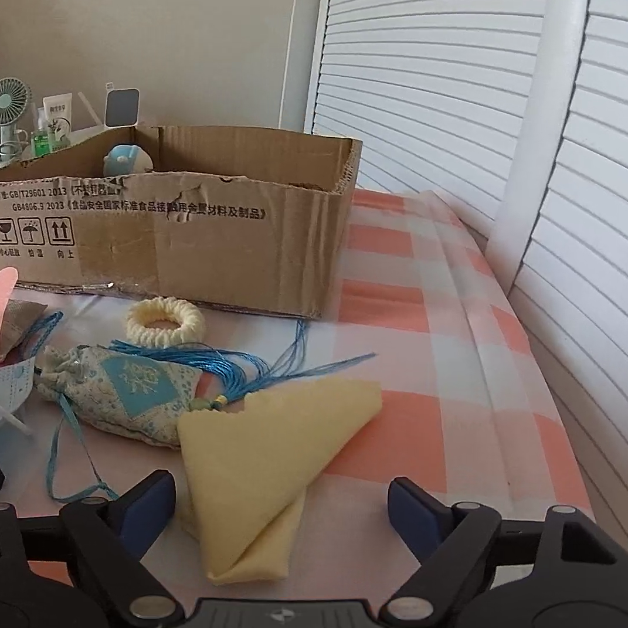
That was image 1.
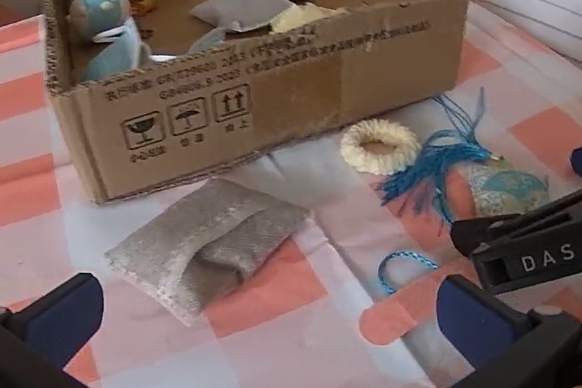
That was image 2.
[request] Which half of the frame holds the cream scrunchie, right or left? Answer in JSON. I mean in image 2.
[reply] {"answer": "right"}
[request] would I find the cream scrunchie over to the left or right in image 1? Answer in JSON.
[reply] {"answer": "left"}
